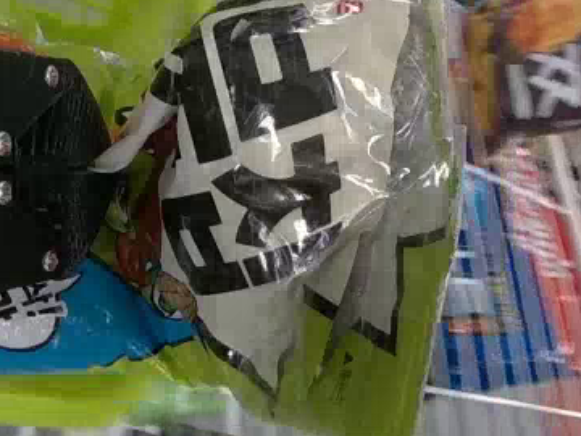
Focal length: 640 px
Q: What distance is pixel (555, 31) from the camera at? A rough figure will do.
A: Around 0.44m.
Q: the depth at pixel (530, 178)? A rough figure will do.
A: The camera is 0.50m from pixel (530, 178).
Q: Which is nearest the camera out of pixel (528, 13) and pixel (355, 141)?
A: The nearer one is pixel (355, 141).
